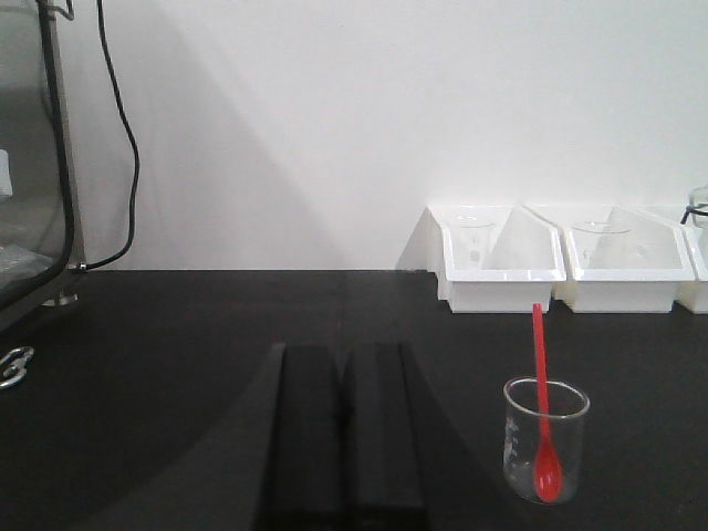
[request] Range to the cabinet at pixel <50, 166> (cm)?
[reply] 74.4 centimetres
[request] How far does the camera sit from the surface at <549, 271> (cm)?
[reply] 70.4 centimetres
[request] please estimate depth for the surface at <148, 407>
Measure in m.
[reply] 0.512 metres
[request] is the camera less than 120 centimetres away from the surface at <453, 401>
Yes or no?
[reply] Yes
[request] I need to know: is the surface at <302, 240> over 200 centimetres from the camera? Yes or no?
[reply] No
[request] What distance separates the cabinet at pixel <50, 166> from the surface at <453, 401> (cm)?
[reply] 60.3 centimetres
